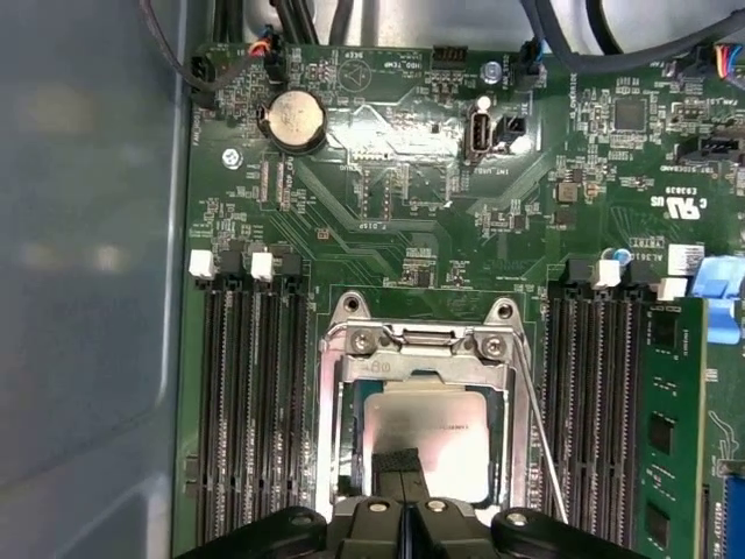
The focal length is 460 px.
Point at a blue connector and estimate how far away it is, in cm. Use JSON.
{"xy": [719, 276], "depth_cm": 16.1}
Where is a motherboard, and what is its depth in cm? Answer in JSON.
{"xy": [454, 245], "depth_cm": 16.9}
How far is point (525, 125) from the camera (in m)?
0.161
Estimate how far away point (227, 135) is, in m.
0.171
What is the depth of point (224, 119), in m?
0.171
